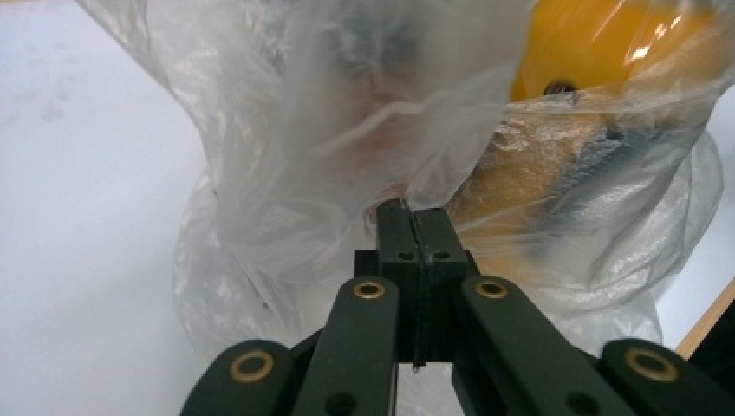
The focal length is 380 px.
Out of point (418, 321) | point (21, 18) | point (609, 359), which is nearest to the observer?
point (609, 359)

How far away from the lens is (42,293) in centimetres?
16.7

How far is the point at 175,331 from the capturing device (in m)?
0.164

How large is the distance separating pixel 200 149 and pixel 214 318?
11.6 centimetres

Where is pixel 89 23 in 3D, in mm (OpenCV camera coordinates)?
(-238, -158, 318)

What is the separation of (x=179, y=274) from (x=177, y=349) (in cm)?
3.6

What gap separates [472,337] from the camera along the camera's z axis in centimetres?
6.6

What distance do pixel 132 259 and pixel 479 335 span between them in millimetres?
180

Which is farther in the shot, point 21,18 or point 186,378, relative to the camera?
point 21,18

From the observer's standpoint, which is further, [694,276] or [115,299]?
[694,276]

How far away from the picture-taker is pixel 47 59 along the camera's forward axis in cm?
27.9

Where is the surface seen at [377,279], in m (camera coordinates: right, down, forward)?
(0.002, 0.014, 0.075)

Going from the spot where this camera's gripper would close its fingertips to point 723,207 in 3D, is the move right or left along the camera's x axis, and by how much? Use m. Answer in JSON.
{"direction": "right", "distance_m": 0.226}

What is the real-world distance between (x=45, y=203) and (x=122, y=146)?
0.052m

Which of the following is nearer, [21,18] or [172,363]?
[172,363]

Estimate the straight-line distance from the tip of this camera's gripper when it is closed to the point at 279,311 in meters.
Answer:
0.079

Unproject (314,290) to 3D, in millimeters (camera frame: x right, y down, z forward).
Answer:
(-22, 34, 157)

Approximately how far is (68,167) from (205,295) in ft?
0.408

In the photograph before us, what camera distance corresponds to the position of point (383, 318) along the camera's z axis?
0.209 feet

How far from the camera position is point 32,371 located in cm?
14.8

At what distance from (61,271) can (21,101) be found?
0.490 ft

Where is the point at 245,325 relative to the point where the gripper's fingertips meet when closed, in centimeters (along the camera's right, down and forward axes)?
(-6.4, 4.4, 5.2)

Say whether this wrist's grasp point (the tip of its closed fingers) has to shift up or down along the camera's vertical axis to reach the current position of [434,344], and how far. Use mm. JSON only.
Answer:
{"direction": "down", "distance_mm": 22}

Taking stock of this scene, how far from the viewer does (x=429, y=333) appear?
0.080 meters

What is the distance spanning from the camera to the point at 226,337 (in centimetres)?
16.2

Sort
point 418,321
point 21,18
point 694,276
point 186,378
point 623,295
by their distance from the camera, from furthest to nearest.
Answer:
point 21,18, point 694,276, point 623,295, point 186,378, point 418,321

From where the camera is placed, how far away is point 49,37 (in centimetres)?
29.8
